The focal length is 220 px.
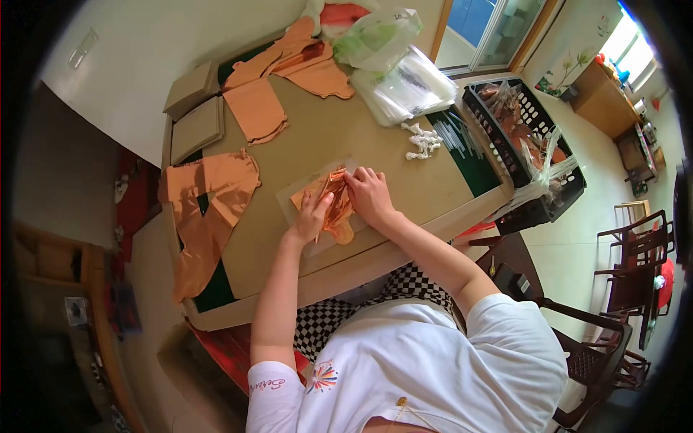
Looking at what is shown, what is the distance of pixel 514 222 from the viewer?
0.578 m

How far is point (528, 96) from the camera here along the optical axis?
51.2cm

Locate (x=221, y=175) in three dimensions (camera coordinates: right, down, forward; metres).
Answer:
(-0.328, -0.098, 0.483)

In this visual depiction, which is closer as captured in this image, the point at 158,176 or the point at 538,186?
the point at 538,186

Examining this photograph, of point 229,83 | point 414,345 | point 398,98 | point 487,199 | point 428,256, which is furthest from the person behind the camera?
point 229,83

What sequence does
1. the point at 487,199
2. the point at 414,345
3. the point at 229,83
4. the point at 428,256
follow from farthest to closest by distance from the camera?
1. the point at 229,83
2. the point at 487,199
3. the point at 428,256
4. the point at 414,345

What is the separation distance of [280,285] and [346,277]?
15.1 cm

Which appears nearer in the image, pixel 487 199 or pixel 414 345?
pixel 414 345

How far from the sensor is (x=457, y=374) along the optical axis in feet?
0.601

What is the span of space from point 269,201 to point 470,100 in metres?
0.617

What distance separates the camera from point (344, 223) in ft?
1.492

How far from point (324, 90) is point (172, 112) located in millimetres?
540

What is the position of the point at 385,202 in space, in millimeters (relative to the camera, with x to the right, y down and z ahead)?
(64, -24, 423)

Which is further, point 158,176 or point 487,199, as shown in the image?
point 158,176

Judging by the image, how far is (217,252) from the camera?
1.460ft

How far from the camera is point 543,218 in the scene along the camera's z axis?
1.387ft

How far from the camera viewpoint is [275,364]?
27.1cm

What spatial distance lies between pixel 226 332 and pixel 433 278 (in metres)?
0.611

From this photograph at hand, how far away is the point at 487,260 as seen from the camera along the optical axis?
74.7 cm

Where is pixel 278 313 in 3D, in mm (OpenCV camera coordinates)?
(-122, 164, 329)

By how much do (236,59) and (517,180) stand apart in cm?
103.0

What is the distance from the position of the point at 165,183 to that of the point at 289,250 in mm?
519

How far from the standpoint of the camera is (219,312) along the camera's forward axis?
417mm
